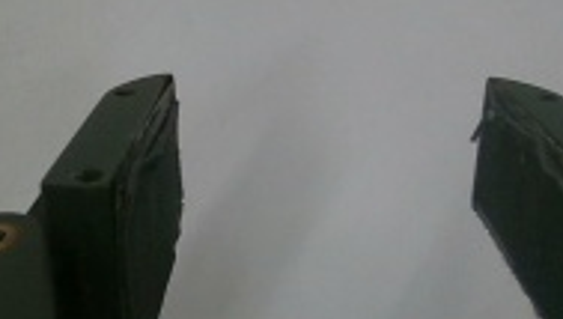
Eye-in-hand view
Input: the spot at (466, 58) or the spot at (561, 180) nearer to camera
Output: It looks like the spot at (561, 180) is nearer.
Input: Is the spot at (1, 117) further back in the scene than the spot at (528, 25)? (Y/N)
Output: N
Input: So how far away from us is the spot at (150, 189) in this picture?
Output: Somewhere near 95 mm.
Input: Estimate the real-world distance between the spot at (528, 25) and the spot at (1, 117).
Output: It's about 139 mm.
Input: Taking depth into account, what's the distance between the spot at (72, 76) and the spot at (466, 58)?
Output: Somewhere around 101 mm.
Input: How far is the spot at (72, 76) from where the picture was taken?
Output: The depth is 153 mm.
